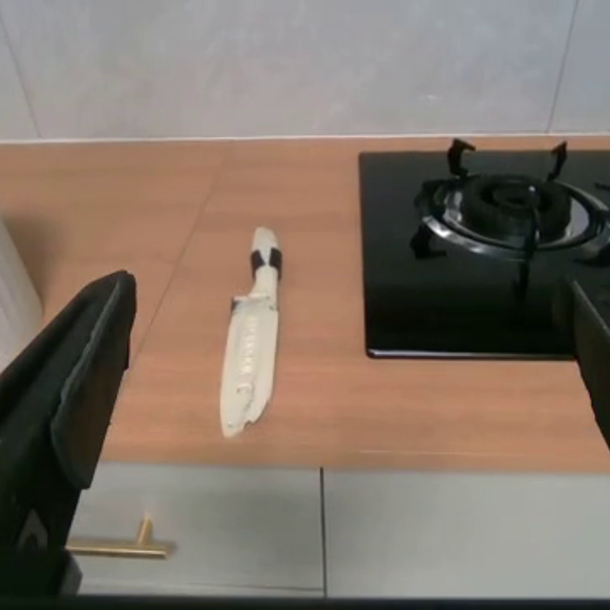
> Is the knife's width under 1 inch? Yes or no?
No.
